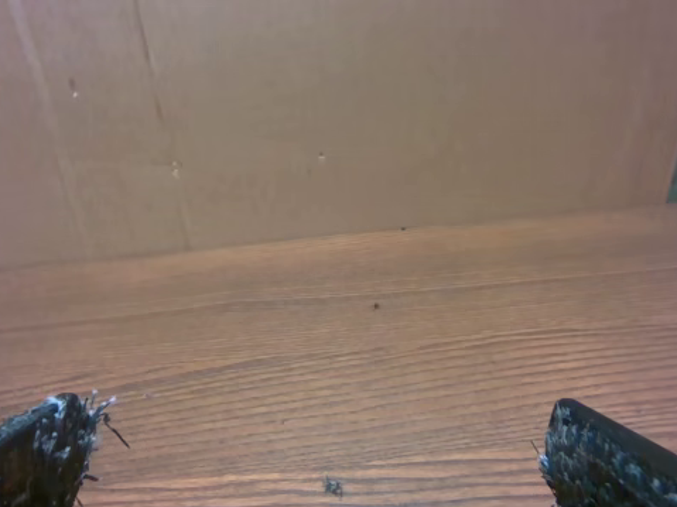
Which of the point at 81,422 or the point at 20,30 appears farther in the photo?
the point at 20,30

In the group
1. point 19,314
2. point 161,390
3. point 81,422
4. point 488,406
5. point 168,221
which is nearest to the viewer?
point 81,422

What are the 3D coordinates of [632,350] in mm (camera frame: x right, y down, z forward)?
(237, 79, 374)

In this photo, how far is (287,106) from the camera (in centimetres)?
55.9

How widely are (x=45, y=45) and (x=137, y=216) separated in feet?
0.74

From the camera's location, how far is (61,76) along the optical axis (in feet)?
1.75

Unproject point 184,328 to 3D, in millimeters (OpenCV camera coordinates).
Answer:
(-155, 75, 457)

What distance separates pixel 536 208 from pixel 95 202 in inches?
23.36

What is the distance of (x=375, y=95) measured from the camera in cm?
55.7

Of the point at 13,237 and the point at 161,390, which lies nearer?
the point at 161,390

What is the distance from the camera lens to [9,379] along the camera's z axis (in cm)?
40.5

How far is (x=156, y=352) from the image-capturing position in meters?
0.42

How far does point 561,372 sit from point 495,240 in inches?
9.45

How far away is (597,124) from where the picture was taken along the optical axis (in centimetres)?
58.2

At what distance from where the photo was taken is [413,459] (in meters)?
0.30

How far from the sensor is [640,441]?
0.07 m

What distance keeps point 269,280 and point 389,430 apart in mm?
256

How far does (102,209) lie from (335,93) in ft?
1.13

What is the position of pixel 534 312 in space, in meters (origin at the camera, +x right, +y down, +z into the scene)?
(0.182, 0.055, 0.430)

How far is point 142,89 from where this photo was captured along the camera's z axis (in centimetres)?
54.3

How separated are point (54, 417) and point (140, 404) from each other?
320 mm

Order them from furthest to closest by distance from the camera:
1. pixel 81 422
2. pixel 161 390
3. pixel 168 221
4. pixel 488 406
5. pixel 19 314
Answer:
pixel 168 221, pixel 19 314, pixel 161 390, pixel 488 406, pixel 81 422

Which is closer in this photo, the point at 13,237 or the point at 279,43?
the point at 279,43
